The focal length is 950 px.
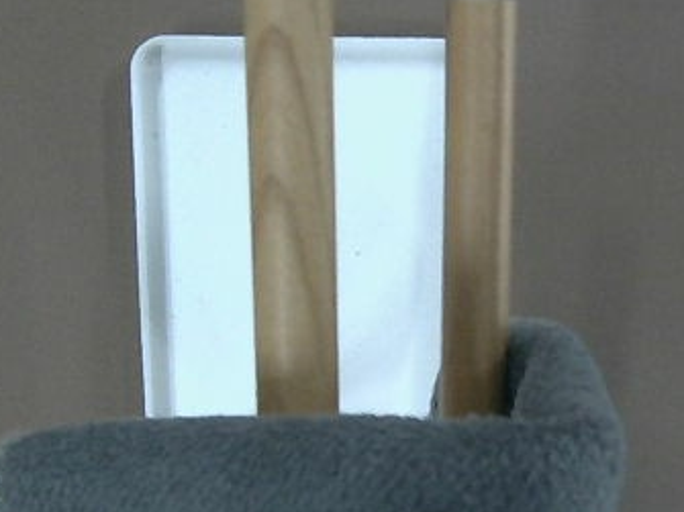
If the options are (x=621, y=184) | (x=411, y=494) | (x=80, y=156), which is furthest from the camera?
(x=621, y=184)

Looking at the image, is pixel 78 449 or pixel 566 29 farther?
pixel 566 29

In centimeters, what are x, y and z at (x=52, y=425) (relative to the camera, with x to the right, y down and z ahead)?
(-8.6, 5.0, 29.4)

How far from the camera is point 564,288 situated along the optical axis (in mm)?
310

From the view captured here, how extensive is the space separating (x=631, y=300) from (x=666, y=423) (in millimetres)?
46

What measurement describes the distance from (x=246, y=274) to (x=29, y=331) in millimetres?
64

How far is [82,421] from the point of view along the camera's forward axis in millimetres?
295

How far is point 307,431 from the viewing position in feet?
0.44

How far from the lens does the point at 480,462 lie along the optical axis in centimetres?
12.6

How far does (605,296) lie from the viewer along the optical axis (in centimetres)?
31.2

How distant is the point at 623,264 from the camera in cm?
31.1

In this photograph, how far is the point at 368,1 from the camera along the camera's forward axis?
0.29 m

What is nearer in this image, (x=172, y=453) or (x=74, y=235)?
(x=172, y=453)

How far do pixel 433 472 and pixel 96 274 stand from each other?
0.605 ft

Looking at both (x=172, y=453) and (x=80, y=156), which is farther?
(x=80, y=156)

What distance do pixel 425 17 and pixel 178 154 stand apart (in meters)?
0.09

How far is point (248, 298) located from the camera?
295 millimetres

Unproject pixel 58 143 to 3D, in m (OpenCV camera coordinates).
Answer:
(-0.081, -0.032, 0.284)

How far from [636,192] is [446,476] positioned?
206 millimetres

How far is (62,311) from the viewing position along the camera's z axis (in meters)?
0.29

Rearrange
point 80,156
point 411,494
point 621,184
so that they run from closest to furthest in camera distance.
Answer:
point 411,494 < point 80,156 < point 621,184

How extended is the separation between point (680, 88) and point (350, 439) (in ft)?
0.72

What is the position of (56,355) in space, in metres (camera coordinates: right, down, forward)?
(-0.084, 0.030, 0.292)
